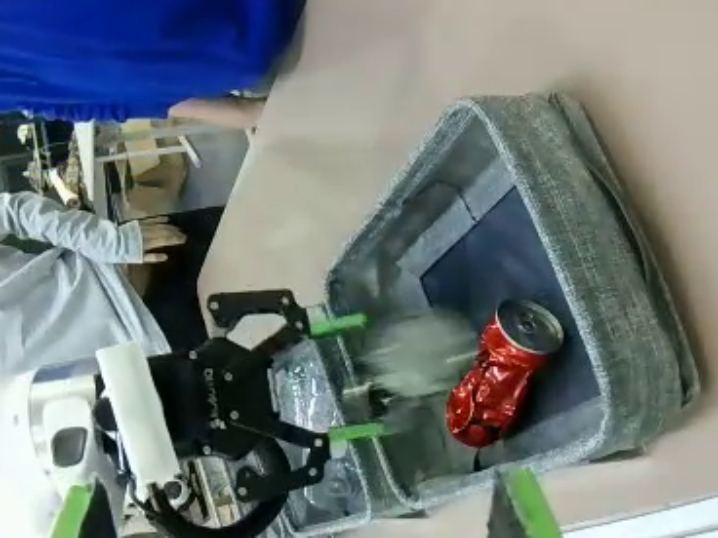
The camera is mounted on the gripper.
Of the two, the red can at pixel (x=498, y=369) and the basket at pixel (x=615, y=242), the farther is the red can.
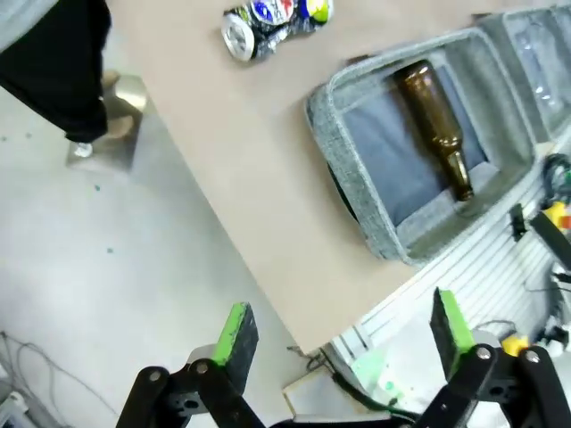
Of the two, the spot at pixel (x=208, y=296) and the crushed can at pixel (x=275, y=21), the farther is the spot at pixel (x=208, y=296).
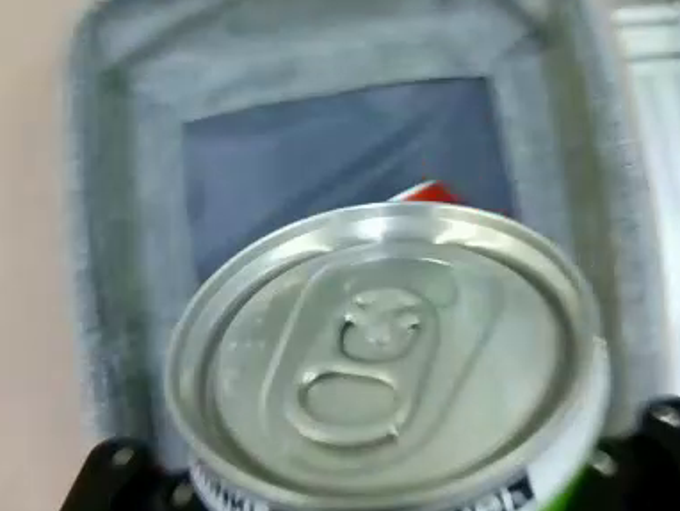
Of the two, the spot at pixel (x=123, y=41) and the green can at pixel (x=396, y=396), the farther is the spot at pixel (x=123, y=41).
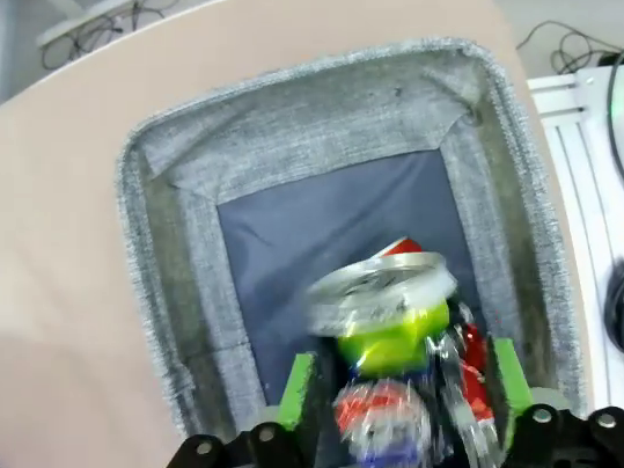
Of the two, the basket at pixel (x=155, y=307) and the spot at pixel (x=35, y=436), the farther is the spot at pixel (x=35, y=436).
